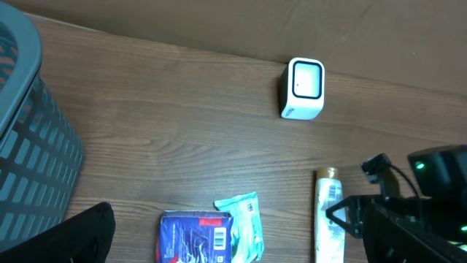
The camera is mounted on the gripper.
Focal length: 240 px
Query: Ignoring left-right and up-down, how far ahead of the fingers along the gripper's axis is the grey basket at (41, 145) (m)?
Result: The gripper's remaining advance to be level with the grey basket is 0.178 m.
Query: what's the side-to-side gap from the fingers to the grey basket
In m, please.
Result: The left/right gap between the gripper fingers and the grey basket measures 0.236 m to the left.
Query: What distance is the tube from the camera at (m)?
Result: From the viewpoint of this photo, the tube is 0.453 m away.
Query: What left/right and up/down correction puts the tube dead ahead of the jaws (m)?
Result: For the TCP to aim directly at the tube, the required in-plane correction is 0.183 m to the right and 0.302 m down.
